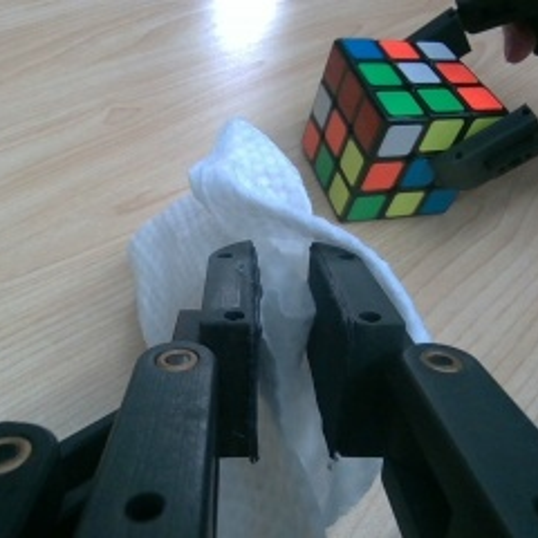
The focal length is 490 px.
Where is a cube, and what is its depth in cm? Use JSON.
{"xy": [404, 101], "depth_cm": 18.3}
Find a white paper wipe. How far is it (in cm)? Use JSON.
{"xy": [285, 496], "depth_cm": 9.4}
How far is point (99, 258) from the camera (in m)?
0.192
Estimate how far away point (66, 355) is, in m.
0.165
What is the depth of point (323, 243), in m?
0.104
